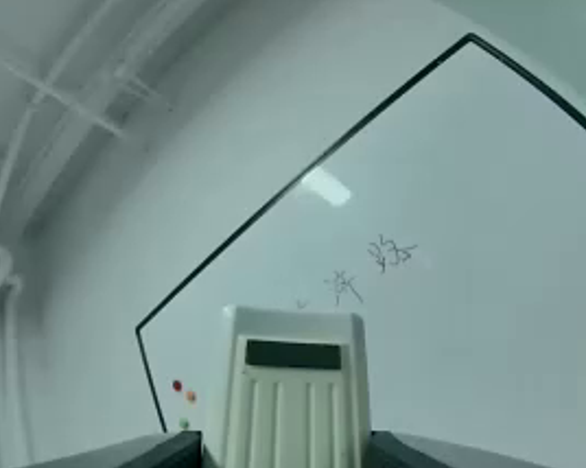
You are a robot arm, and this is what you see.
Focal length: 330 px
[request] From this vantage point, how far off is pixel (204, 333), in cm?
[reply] 79.6 centimetres
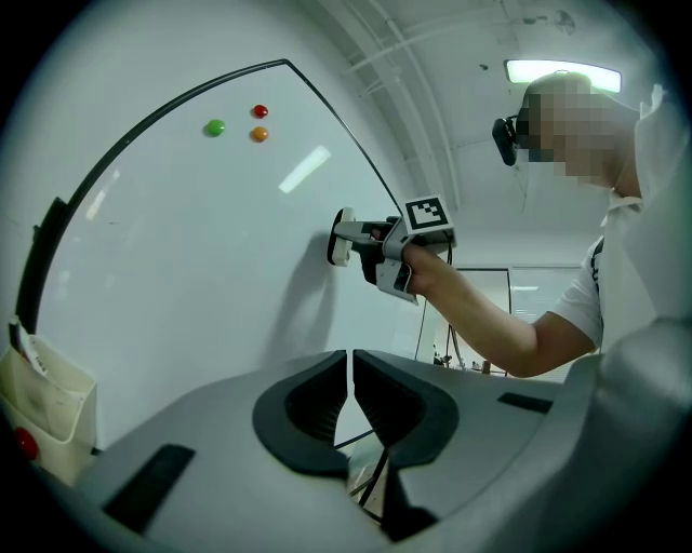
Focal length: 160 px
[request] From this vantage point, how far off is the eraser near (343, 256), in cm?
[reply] 28.4 centimetres
